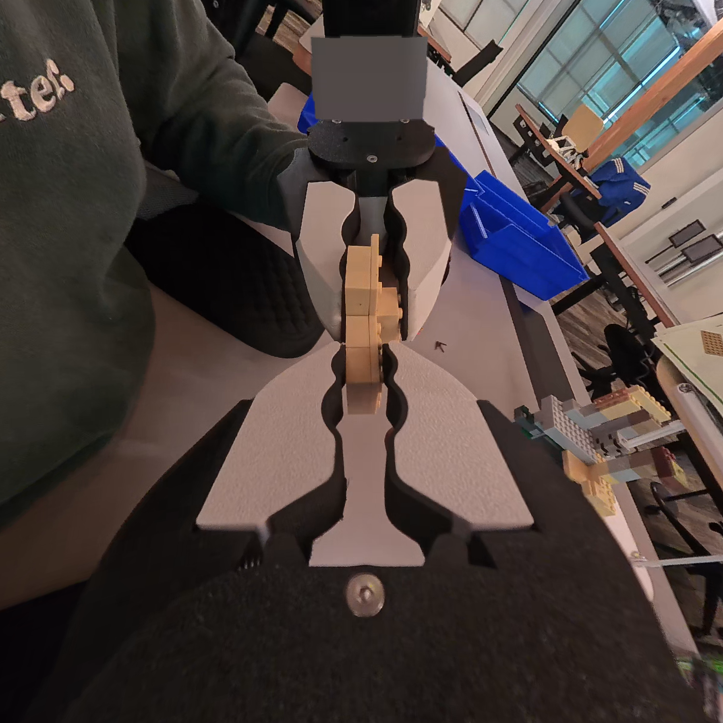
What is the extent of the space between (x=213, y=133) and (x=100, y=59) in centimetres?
14.7

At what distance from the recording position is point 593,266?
4.838m

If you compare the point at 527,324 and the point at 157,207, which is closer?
the point at 157,207

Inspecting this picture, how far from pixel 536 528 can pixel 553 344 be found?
2.467 ft

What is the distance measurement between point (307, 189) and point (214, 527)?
166mm

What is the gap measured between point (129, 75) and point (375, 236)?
27.1 cm

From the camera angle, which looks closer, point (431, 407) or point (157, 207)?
point (431, 407)

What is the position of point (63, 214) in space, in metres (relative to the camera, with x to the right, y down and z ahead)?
(-0.146, -0.072, 0.162)

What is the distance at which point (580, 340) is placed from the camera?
10.160 feet

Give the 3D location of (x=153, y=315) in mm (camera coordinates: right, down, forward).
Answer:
(-163, -35, 258)

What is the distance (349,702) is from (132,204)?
25.7cm

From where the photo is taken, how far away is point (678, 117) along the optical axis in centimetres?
459.7

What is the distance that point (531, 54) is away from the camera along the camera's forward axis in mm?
4751

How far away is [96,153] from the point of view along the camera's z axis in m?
0.169

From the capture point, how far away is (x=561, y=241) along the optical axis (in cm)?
83.3

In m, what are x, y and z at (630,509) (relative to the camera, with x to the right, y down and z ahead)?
(0.435, 0.240, 0.513)

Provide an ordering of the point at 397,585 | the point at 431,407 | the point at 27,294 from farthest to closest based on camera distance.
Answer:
1. the point at 27,294
2. the point at 431,407
3. the point at 397,585

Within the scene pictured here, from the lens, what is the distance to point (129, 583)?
5.4 centimetres

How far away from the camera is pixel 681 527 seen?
1825 millimetres

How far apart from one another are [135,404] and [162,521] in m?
0.204

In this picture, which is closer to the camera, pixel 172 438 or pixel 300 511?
pixel 300 511

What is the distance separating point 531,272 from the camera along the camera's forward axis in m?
0.733

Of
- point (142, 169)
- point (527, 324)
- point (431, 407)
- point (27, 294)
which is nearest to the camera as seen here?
point (431, 407)
